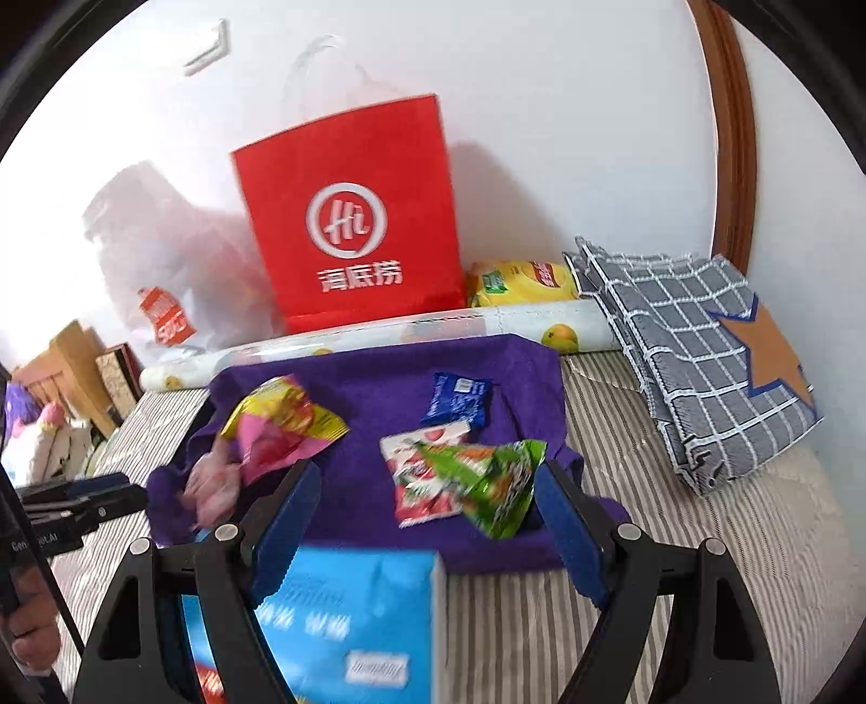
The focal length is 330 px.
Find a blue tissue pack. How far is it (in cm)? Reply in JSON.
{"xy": [458, 397], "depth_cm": 28.2}
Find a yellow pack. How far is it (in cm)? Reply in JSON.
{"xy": [494, 282], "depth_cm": 38.5}
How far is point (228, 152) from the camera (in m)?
0.348
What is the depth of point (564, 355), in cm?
34.2
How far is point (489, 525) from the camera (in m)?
0.182
